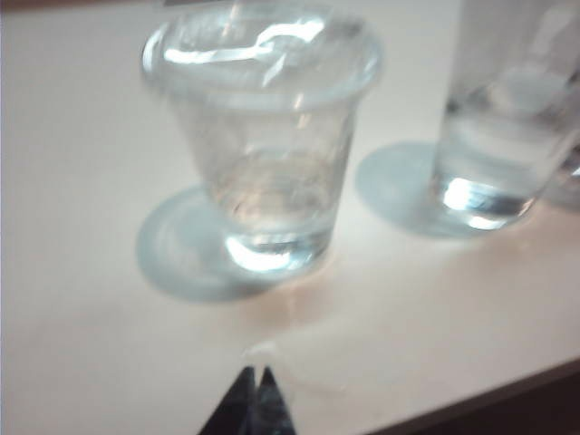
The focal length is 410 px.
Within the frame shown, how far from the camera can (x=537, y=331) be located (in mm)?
210

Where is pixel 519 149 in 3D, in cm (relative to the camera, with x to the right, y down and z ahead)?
(11.6, -3.6, 21.5)

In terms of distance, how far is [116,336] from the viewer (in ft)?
0.681

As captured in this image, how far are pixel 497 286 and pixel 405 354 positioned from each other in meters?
0.071

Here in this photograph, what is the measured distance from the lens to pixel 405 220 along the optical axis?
0.875 ft

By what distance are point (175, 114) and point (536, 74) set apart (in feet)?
0.905

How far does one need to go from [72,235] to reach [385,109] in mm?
267

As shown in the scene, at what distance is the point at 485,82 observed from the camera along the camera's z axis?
20.1 cm

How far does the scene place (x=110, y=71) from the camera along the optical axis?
416mm

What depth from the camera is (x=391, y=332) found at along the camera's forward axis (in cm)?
21.0

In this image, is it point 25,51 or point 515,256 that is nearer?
point 515,256

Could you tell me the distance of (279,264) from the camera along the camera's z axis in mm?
222

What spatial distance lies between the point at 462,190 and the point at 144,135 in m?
0.246

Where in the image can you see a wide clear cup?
[264, 136]

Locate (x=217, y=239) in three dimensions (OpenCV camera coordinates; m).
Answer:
(-0.050, 0.013, 0.254)

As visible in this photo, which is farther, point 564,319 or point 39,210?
point 39,210

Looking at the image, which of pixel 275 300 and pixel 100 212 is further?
pixel 100 212

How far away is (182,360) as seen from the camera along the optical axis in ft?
0.652
